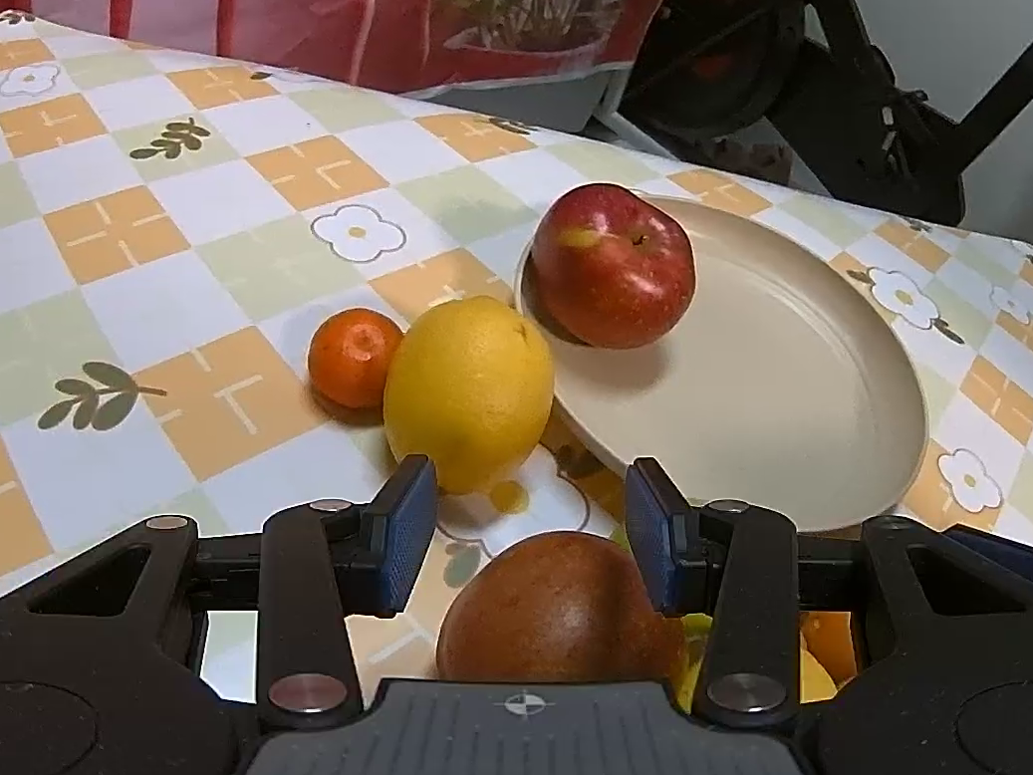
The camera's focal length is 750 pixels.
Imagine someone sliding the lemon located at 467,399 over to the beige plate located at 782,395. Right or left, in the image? right
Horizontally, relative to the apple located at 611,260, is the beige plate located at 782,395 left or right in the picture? right
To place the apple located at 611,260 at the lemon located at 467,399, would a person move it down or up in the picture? down
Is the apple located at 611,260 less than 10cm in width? yes
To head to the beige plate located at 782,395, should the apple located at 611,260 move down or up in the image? down
